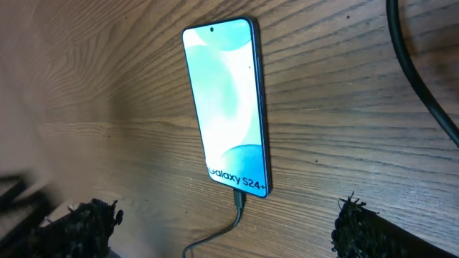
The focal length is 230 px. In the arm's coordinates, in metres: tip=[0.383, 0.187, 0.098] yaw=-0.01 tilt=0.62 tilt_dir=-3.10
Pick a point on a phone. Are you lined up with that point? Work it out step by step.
Phone: at (220, 42)
Spot straight below the gripper: (311, 123)
Gap right in the image ~ -0.078 m
Gap up in the image ~ 0.052 m
Image right, in the arm's axes = (cos(yaw), sin(yaw)) = (cos(-0.01), sin(-0.01)) = (1.000, -0.010)
Image up, in the arm's axes = (-sin(yaw), cos(yaw)) = (0.010, 1.000)
Move = gap right * image right + gap up * image up = -0.078 * (1.000, -0.010) + 0.052 * (0.010, 1.000) = (-0.077, 0.053) m
New position = tip + move = (0.383, 0.187) + (-0.077, 0.053) = (0.306, 0.240) m
Length of the move = sqrt((-0.077)**2 + 0.053**2) = 0.093 m
Lined up (within 0.02 m)? 0.093 >= 0.02, so no
